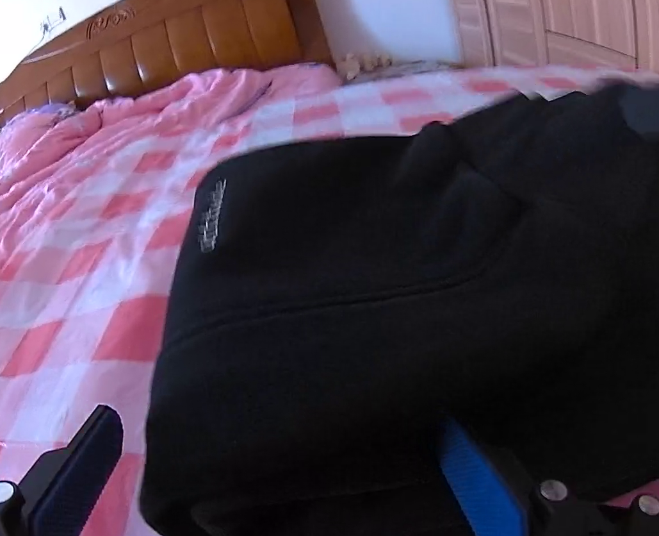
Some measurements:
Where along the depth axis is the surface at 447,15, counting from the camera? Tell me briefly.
The depth is 150.2 cm.
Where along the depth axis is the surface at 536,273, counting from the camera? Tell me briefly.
The depth is 11.0 cm.
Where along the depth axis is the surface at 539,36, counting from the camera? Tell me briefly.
The depth is 91.5 cm.
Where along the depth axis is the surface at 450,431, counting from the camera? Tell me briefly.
The depth is 9.2 cm.
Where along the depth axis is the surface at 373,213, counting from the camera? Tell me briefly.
The depth is 16.3 cm.
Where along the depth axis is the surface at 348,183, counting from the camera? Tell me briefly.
The depth is 18.2 cm.
